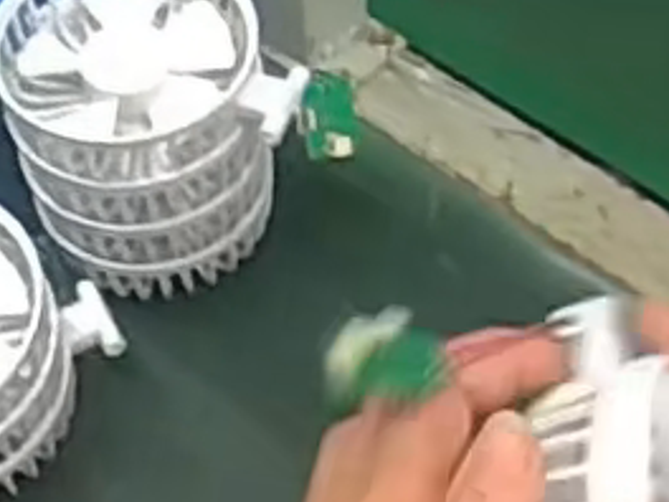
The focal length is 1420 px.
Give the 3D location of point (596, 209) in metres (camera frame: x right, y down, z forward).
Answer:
(0.098, -0.016, 0.534)

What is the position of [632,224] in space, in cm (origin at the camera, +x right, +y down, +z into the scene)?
(11.0, -1.0, 53.0)

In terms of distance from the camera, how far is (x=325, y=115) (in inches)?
19.62

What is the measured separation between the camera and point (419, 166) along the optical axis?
21.26 inches

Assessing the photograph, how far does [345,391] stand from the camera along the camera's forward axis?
344 millimetres

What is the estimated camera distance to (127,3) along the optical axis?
49.2 cm

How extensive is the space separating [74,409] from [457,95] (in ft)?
0.637

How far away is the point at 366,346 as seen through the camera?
1.129 feet

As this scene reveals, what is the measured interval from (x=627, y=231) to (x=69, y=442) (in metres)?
0.216

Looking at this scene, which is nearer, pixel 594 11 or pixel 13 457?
pixel 13 457

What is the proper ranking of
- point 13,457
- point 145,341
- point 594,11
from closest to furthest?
point 13,457 < point 145,341 < point 594,11

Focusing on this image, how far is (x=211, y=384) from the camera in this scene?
514 mm

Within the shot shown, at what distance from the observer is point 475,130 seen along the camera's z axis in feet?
1.819

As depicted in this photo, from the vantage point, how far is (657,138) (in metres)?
0.747

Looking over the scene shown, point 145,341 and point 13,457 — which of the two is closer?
point 13,457

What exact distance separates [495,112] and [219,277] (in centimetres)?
12.7

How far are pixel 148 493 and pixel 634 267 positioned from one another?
0.192m

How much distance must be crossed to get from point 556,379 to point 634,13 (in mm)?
414

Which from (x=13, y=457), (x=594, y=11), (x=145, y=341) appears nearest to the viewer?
(x=13, y=457)

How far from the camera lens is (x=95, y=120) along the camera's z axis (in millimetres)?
456

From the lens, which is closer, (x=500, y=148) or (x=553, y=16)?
(x=500, y=148)

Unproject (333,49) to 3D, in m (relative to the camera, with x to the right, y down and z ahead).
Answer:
(0.000, -0.082, 0.572)

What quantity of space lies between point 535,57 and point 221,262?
29.9 cm
